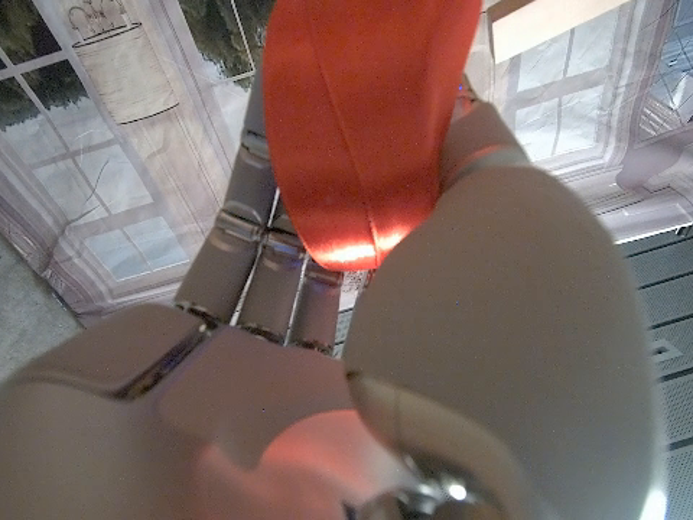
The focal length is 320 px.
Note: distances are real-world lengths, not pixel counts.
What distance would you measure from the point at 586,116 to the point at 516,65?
0.20 metres

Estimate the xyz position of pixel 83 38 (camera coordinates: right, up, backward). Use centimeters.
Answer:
(-39.4, 30.5, -48.2)

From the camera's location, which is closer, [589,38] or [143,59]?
[143,59]

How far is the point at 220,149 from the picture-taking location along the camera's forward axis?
0.59 metres

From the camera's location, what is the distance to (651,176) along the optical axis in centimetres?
76.3

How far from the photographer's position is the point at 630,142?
703mm

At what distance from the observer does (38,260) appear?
2.141ft

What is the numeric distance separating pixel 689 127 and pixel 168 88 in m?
1.04

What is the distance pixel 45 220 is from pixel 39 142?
0.15 meters

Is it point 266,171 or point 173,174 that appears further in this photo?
point 173,174

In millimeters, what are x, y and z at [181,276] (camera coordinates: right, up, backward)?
(-378, -36, -723)

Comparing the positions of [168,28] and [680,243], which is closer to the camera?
[168,28]

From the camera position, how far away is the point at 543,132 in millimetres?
665

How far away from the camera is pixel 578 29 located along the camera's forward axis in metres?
0.58

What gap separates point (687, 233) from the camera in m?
1.81

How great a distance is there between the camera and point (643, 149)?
71.7cm

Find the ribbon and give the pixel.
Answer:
(364, 132)

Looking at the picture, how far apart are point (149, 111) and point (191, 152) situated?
82 millimetres
